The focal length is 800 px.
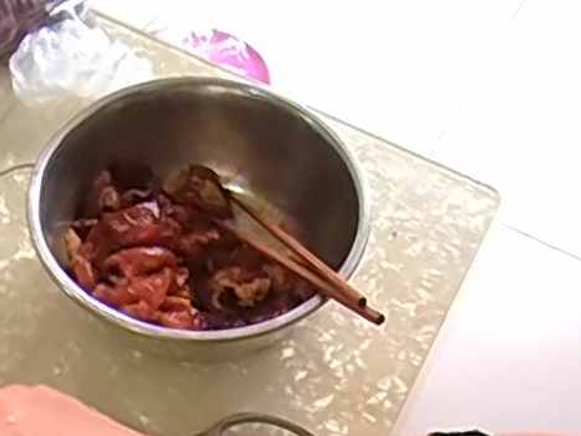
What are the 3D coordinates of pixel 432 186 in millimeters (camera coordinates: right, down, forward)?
(135, -30, 762)

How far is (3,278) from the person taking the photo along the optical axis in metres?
0.64

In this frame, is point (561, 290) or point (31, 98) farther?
point (561, 290)

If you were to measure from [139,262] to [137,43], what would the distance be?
1.110 feet

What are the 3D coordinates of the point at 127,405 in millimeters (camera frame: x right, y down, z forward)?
(-122, 140, 589)

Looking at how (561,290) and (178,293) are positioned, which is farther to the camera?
(561,290)

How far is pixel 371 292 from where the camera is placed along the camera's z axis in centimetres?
68.4

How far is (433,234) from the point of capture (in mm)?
727

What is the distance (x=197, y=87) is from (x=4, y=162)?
0.20 metres

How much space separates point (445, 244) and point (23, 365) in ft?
1.22

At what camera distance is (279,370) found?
62.2cm

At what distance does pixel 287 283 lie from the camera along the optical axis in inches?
25.31

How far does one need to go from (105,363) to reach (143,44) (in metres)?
0.38

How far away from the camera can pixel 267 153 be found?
69.1 cm

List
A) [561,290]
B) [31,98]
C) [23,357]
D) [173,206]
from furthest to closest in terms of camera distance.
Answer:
[561,290]
[31,98]
[173,206]
[23,357]

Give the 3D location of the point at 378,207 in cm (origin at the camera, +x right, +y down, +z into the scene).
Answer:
(8.1, -1.0, 73.7)

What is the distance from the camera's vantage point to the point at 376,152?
2.550ft

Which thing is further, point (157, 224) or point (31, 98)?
point (31, 98)

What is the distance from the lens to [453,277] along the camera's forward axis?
0.69m

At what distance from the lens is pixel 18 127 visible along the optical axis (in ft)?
2.46

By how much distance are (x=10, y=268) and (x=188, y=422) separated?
0.653ft

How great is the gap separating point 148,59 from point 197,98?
16.7 centimetres

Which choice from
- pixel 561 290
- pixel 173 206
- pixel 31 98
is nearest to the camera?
pixel 173 206
